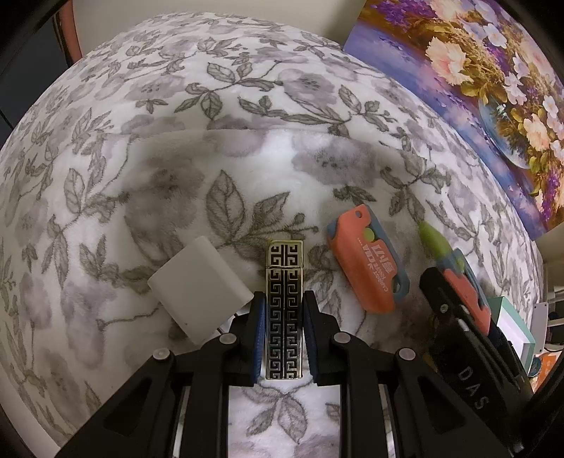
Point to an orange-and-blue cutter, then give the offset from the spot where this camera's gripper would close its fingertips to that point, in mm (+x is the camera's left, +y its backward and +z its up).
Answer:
(366, 267), offset (-52, 8, 19)

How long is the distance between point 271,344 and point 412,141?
0.246m

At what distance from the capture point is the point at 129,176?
0.425 ft

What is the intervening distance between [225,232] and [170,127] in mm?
110

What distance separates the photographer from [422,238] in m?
0.158

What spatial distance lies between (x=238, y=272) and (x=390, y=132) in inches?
8.15

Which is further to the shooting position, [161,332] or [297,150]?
[297,150]

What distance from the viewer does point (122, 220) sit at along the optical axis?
12.2 centimetres

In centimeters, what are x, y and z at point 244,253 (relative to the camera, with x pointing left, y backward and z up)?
(2.3, -13.3, -0.7)

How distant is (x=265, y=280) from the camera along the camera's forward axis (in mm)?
131

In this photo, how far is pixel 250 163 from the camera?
148 millimetres

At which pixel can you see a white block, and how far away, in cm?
(197,288), 9.9 cm

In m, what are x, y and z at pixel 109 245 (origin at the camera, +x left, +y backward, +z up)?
(0.119, -0.116, -0.002)

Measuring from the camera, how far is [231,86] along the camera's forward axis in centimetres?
17.1

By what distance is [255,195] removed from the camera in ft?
0.472

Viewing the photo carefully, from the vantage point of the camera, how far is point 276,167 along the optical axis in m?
0.152

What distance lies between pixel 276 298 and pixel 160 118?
179mm

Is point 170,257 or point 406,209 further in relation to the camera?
point 406,209

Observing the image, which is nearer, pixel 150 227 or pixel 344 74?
pixel 150 227

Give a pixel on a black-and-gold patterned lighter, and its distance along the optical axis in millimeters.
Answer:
(283, 282), 120 millimeters
